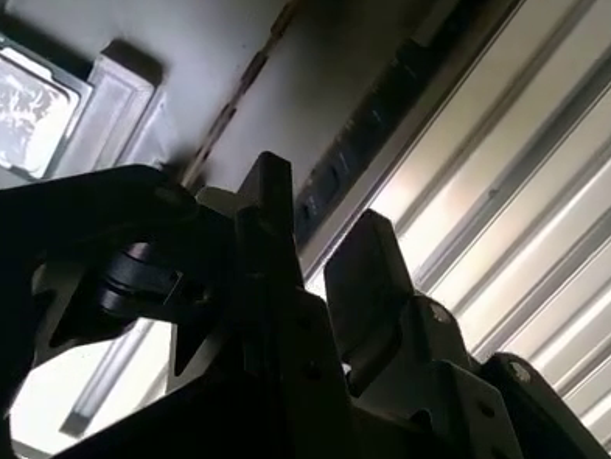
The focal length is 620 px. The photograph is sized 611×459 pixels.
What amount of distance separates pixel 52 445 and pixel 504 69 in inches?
9.14

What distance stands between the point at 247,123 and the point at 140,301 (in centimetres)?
9.7

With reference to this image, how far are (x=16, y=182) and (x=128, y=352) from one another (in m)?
0.081

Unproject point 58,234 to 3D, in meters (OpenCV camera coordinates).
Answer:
(-0.035, 0.001, 0.087)

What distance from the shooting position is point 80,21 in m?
0.171

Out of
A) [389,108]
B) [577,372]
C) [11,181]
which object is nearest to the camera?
[389,108]

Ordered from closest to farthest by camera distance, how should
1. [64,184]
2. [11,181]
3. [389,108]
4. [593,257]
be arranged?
1. [64,184]
2. [389,108]
3. [11,181]
4. [593,257]

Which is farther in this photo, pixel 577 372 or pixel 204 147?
pixel 577 372

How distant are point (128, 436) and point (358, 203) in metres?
0.144

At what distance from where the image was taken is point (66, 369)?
0.241 metres

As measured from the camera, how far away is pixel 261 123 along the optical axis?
187 mm

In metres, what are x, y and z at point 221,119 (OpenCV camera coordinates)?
(-0.025, -0.033, 0.184)

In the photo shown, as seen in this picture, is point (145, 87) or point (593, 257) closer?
point (145, 87)

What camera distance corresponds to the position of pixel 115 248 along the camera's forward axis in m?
0.093

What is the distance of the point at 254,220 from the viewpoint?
0.371 feet

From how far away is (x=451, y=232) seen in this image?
215 mm

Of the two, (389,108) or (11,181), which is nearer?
(389,108)

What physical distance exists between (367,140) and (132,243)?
0.299ft

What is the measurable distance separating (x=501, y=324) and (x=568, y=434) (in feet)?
0.468

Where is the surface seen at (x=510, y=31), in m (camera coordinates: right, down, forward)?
(0.061, -0.059, 0.183)

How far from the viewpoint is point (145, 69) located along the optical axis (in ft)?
0.575

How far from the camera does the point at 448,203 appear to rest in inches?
8.24

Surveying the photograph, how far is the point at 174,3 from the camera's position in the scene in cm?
17.0
